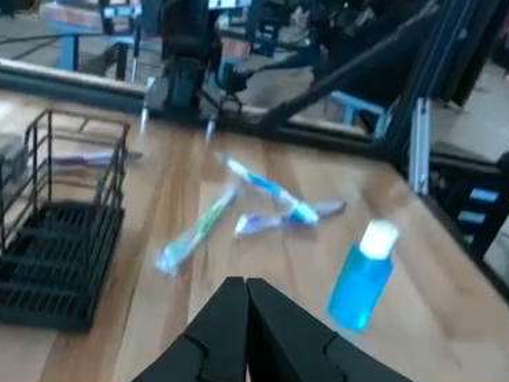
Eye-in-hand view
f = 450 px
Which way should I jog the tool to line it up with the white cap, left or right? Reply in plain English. Right!
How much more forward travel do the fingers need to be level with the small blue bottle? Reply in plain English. 20.6 cm ahead.
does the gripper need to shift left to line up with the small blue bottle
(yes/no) No
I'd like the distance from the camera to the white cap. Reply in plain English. Estimated at 32.0 cm.
